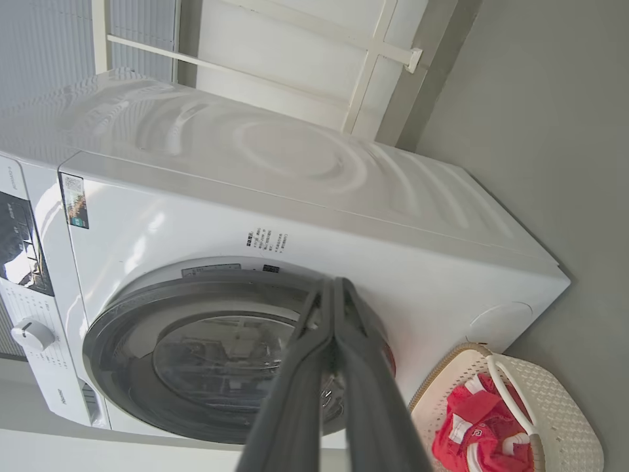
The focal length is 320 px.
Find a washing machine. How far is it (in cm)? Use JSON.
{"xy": [170, 205], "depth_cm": 36.4}
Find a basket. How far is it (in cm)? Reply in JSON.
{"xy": [566, 446], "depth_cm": 36.9}
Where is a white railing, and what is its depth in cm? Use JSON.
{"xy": [330, 30], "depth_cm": 104.4}
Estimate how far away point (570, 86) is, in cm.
55.7
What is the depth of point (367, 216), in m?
0.442
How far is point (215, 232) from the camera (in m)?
0.388
